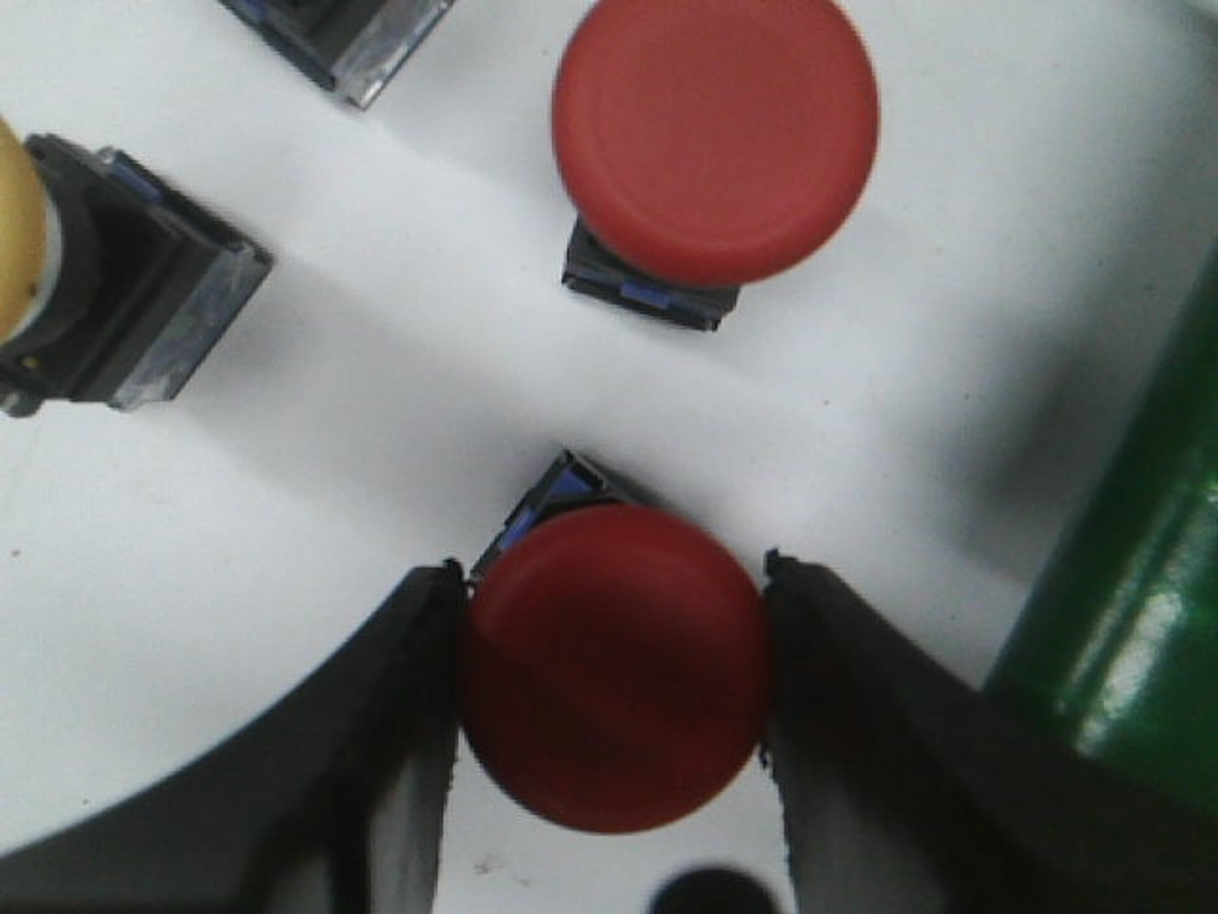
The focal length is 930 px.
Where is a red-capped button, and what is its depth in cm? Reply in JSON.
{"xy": [716, 122], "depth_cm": 10.7}
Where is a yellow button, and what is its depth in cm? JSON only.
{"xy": [23, 218], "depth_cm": 10.6}
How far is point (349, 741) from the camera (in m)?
0.08
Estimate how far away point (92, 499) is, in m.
0.18
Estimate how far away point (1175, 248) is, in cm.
18.5
